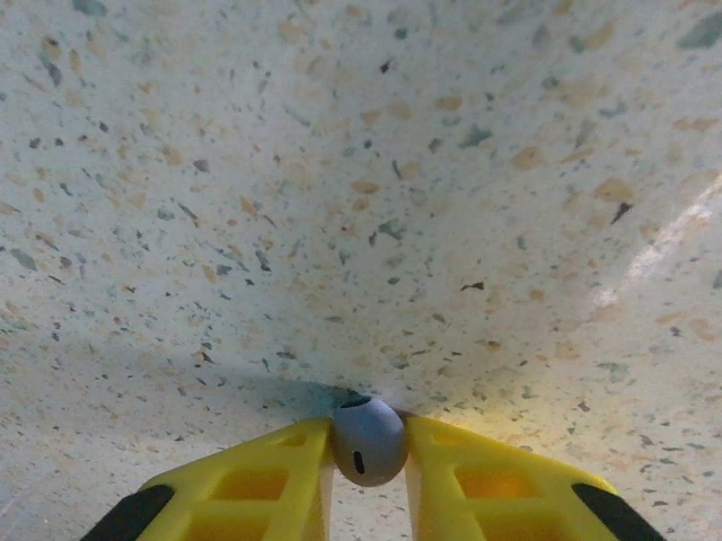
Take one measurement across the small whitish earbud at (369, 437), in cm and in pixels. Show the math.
Physical span ≈ 1.7 cm
Edges: (369, 397), (369, 486)
Span in the image = 486 − 397 = 89 px
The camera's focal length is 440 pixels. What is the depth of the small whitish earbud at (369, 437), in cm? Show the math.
Distance from the camera = focal length × physical span ÷ span in the image = 440 × 1.7 ÷ 89 = 8.4 cm
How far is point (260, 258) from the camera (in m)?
0.07
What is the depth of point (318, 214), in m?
0.06
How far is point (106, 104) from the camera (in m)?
0.06
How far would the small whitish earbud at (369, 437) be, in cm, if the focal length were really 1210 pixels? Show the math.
Distance from the camera = focal length × physical span ÷ span in the image = 1210 × 1.7 ÷ 89 = 23.1 cm
